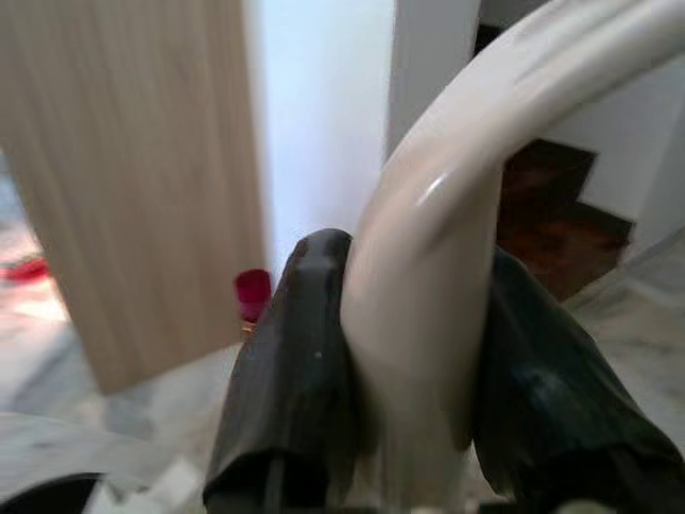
| distance camera to point <438, 482> | 71 millimetres |
| distance camera to point <376, 138> | 592 millimetres |
| distance camera to point <246, 202> | 967 millimetres |
| distance camera to point <108, 446> | 857 millimetres |
| distance camera to point <75, 310> | 856 millimetres |
| distance camera to point <82, 314> | 866 millimetres |
| true distance point <246, 202> to point <438, 482> | 935 millimetres |
| camera depth of point <101, 435> | 879 millimetres |
